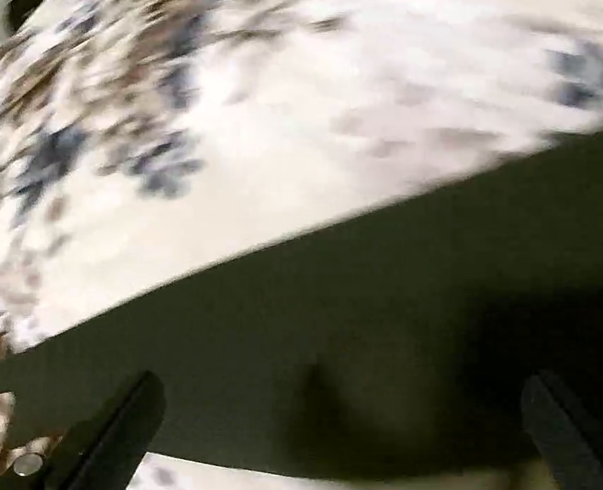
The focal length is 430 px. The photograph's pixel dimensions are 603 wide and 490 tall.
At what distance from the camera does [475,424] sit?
0.146 meters

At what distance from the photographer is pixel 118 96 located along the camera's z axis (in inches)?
12.77

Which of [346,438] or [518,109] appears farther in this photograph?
[518,109]

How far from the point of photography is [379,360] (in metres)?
0.169

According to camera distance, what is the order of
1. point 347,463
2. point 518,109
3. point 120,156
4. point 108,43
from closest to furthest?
point 347,463, point 518,109, point 120,156, point 108,43

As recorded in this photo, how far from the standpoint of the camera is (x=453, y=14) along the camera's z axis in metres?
0.249

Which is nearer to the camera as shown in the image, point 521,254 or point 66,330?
point 521,254

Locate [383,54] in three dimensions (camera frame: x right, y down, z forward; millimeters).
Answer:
(50, -121, 252)

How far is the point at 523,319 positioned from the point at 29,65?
603mm

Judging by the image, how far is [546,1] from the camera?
232 millimetres

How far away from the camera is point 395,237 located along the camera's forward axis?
7.29 inches

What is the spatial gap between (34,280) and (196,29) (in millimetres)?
238

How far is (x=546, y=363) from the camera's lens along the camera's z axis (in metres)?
0.143

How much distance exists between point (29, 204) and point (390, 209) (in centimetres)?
29.9

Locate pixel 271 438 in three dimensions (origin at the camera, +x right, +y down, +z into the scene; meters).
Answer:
(-0.014, 0.083, 0.172)

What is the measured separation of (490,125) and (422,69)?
58 mm

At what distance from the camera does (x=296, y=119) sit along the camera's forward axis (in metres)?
0.253

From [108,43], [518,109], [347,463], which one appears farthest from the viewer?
[108,43]

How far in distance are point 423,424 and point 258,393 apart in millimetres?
72

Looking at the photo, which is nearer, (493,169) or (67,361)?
(493,169)

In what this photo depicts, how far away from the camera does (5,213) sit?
325 mm

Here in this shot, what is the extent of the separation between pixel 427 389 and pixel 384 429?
0.93 inches

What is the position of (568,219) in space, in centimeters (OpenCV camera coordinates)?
(11.4, -1.1, 16.0)
